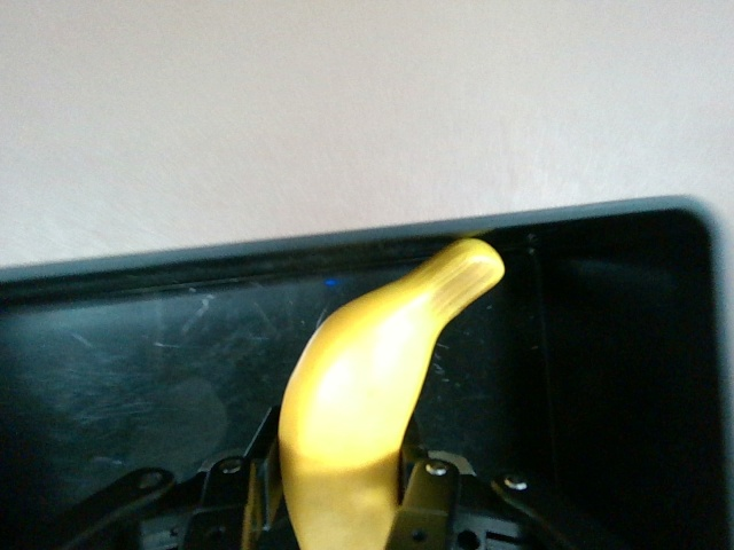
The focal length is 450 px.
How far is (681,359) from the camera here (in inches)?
6.21

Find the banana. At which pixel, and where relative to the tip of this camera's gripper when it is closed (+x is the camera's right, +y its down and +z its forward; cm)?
(368, 391), offset (1.0, -3.1, -3.9)

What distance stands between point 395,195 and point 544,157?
0.077 m

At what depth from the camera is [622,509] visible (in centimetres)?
19.0

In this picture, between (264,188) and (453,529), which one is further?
(264,188)

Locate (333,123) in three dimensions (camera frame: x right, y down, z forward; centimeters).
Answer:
(-1.8, -7.5, 21.2)

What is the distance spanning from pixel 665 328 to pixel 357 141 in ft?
0.497

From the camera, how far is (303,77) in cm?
21.1

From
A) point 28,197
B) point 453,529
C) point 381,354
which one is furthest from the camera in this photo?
point 28,197

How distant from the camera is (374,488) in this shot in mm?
125

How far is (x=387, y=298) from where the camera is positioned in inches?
5.17

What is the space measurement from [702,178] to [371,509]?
228mm

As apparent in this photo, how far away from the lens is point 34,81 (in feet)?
0.669

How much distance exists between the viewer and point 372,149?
0.214 metres

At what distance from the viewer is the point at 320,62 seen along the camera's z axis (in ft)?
0.692

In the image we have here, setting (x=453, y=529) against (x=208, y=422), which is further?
(x=208, y=422)

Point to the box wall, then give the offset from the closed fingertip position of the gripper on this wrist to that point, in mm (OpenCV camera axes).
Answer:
(138, 287), offset (-99, -59, 44)

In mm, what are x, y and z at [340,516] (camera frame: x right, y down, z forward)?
(-9, 67, 125)

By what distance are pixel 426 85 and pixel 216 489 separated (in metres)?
0.191
